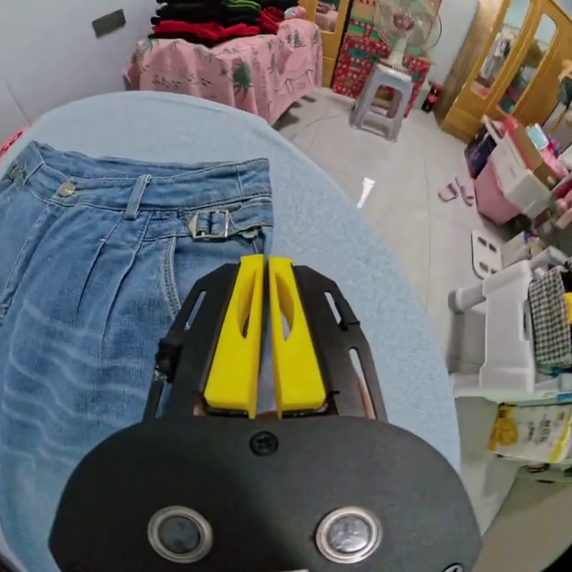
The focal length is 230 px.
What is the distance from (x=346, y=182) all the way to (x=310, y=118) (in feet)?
2.244

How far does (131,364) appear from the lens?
0.498ft

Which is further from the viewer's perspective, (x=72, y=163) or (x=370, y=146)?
(x=370, y=146)

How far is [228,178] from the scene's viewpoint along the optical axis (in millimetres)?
207

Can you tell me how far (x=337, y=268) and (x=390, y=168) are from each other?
61.23 inches

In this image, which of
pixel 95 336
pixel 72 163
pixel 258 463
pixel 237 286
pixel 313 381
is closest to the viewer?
pixel 258 463

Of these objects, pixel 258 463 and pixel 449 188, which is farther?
pixel 449 188

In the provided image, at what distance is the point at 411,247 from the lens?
117.4cm

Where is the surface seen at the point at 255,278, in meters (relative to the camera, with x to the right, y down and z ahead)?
(-0.014, -0.003, 0.103)

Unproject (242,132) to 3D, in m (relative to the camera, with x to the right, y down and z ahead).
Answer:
(-0.054, -0.198, 0.256)

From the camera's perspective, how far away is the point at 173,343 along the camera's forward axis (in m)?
0.072

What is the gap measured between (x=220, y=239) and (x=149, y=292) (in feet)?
0.250

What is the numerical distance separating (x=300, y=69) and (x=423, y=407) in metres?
1.628

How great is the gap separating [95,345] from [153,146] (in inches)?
9.79

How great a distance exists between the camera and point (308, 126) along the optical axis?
4.687ft

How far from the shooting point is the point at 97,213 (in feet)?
0.622

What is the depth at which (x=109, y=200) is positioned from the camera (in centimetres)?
19.6

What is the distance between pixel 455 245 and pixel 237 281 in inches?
62.41

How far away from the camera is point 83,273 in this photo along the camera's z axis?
0.168 metres

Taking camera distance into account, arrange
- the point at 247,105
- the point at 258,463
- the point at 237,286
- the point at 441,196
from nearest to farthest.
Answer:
the point at 258,463 → the point at 237,286 → the point at 247,105 → the point at 441,196

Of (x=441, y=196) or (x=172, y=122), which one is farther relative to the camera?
(x=441, y=196)

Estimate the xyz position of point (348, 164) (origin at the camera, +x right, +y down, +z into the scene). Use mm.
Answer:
(410, -765, 1333)

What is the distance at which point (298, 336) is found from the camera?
0.260 ft
